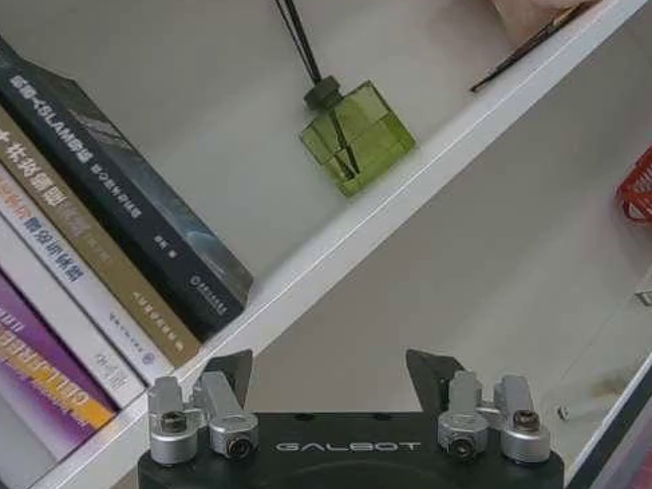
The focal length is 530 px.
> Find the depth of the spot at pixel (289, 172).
57.6 cm.
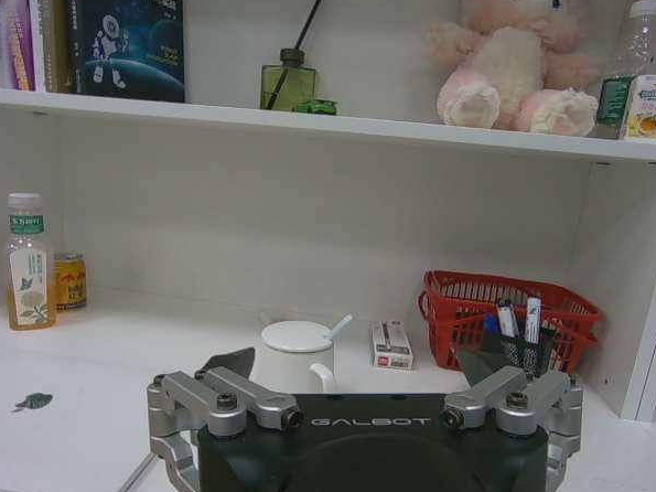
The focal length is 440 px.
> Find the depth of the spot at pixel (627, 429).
52.8 cm.
